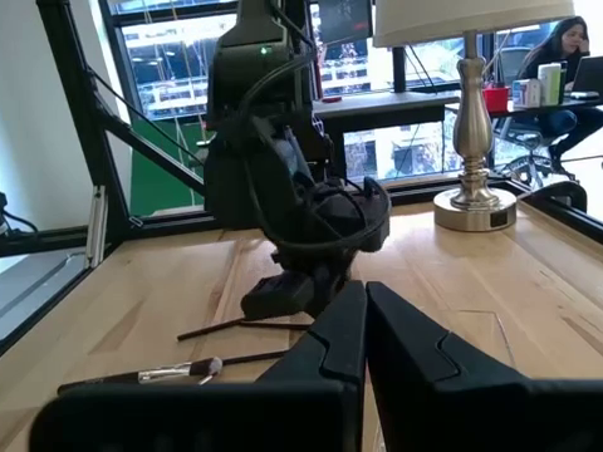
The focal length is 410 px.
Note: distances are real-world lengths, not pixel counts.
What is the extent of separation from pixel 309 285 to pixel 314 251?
32 millimetres

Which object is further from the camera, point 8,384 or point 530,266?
point 530,266

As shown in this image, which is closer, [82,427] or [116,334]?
[82,427]

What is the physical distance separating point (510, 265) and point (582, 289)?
8.6 cm

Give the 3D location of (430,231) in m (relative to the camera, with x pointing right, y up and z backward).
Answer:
(0.203, -0.009, -0.628)

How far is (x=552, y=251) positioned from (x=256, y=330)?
38.8cm

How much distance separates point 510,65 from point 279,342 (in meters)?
3.568

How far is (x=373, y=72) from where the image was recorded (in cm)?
305.6

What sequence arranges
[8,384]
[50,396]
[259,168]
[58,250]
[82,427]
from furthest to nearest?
[58,250]
[8,384]
[50,396]
[259,168]
[82,427]

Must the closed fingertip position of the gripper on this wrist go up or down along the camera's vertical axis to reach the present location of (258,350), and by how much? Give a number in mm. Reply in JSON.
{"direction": "down", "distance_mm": 104}

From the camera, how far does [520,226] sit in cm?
59.5

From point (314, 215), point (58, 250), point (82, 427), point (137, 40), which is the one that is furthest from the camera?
point (137, 40)

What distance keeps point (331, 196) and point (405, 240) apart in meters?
0.278

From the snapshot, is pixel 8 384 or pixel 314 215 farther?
pixel 8 384

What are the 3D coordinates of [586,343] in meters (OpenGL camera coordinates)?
(0.252, -0.104, -0.340)

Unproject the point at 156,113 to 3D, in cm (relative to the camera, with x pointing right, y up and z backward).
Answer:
(-124.3, 97.0, -361.4)

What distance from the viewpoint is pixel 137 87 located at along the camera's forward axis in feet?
11.647

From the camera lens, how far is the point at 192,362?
400 mm

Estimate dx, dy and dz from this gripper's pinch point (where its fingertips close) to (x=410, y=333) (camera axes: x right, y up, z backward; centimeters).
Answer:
(0.1, -0.1, 3.4)

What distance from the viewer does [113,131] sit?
0.708 m

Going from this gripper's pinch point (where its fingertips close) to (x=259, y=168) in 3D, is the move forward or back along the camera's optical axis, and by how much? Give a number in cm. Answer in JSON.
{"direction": "forward", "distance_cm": 16.5}

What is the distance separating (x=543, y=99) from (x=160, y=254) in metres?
2.555

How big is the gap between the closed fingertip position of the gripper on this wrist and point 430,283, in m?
0.397

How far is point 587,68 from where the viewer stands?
2439 millimetres

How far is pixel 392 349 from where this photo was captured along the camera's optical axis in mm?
77

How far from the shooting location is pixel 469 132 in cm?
58.8

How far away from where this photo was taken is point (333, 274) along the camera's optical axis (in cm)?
36.3
